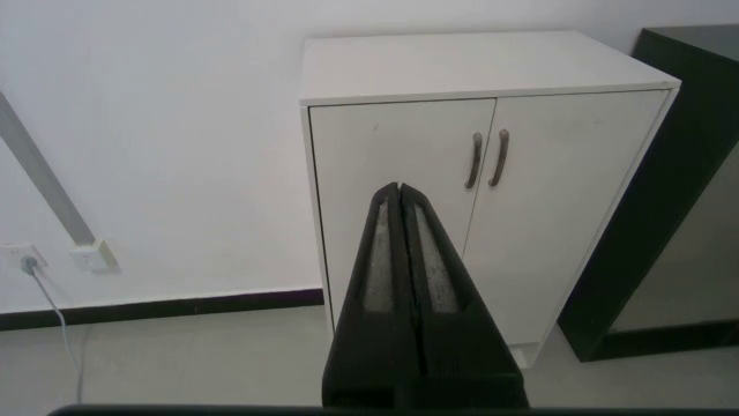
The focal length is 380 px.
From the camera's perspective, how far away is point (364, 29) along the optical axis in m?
0.64

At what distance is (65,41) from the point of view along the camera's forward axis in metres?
0.61

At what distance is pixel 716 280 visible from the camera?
807 millimetres

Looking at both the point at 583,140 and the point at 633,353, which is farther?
the point at 633,353

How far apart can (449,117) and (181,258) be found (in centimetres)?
75.6

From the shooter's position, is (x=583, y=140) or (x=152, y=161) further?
(x=152, y=161)

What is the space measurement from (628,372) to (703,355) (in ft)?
0.76

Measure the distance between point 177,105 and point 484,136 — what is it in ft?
1.79

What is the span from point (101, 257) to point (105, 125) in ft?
1.11

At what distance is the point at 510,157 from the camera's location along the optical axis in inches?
20.64

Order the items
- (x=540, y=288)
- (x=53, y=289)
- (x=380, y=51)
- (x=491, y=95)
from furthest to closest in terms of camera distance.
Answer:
(x=53, y=289) > (x=540, y=288) > (x=380, y=51) > (x=491, y=95)

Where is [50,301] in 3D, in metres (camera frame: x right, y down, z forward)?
(-0.805, 0.225, 0.955)

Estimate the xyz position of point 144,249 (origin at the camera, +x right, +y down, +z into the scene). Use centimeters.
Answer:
(-52.8, 8.7, 89.4)

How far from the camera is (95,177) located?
0.76 m

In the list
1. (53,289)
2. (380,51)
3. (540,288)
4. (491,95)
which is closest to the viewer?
(491,95)

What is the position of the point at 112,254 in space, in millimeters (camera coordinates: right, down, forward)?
(-606, 101, 895)

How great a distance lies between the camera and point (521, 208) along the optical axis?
0.59 m

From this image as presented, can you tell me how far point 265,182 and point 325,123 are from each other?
0.41 metres

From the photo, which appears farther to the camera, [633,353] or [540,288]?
[633,353]

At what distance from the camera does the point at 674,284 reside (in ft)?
2.55

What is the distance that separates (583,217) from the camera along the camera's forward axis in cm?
61.8

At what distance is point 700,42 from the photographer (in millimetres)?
618

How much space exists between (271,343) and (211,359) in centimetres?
15.3
